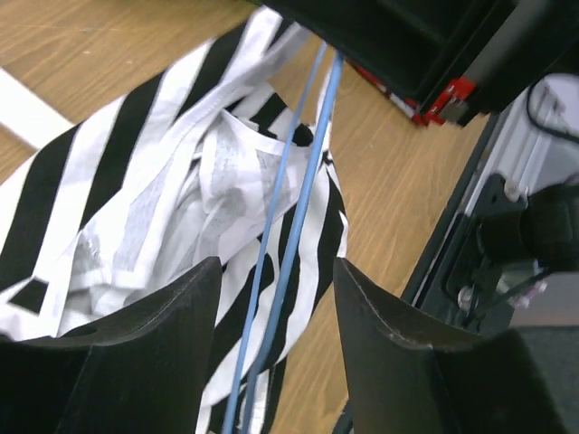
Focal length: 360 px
Question: does the gripper need to shift right to line up with the striped cloth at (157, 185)
(Y/N)
Answer: N.

Question: The striped cloth — how far ahead of the fingertips along the approach axis? Answer in a sentence.
Answer: Depth-wise, along the approach, the striped cloth lies in front of the fingers by 10.6 cm.

